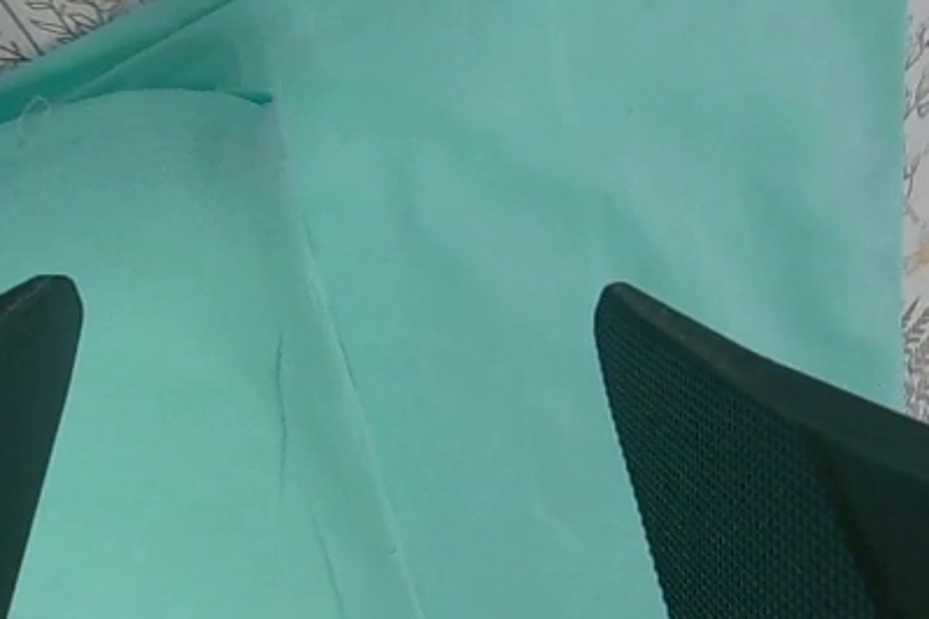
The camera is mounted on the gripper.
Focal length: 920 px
In image terms, is the needed movement of the fabric near (539, 105) to the left or to the right to align it with the gripper?
(A) left
(B) right
A
If the gripper moves 12 cm straight forward, do its fingertips overshoot the position level with the fabric near (539, 105)?
(A) Yes
(B) No
A
